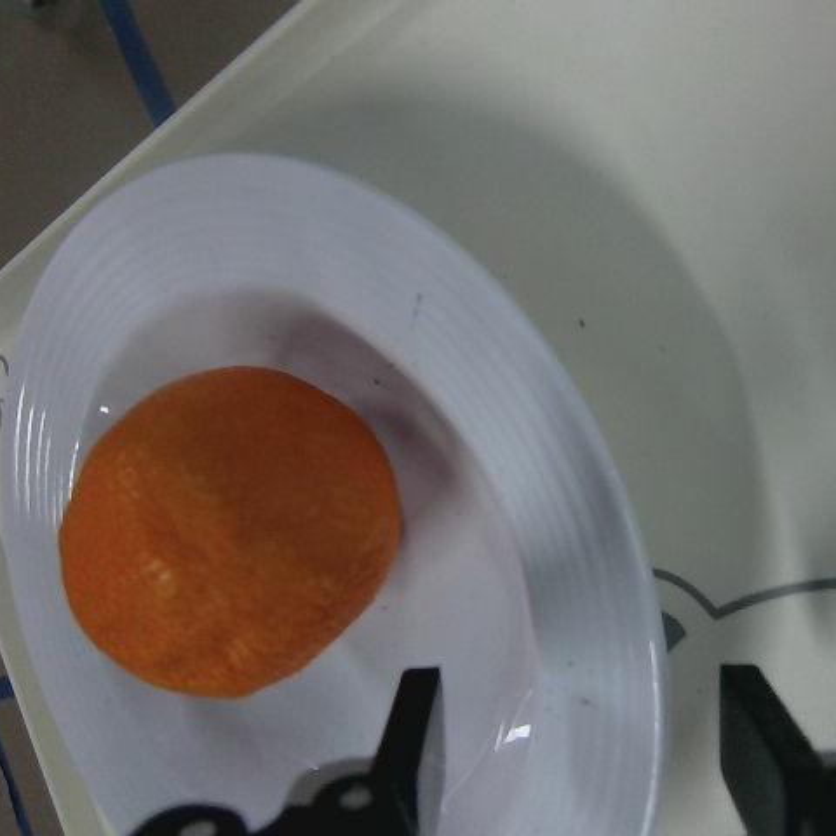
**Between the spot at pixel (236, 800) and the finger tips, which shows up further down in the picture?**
the spot at pixel (236, 800)

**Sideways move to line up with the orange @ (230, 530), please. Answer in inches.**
2.8 inches to the left

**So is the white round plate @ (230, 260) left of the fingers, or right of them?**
left

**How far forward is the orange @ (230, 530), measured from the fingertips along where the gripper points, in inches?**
about 0.5 inches

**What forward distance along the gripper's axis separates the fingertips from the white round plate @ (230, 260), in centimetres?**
about 4.2 centimetres

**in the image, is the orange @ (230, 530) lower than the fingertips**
no

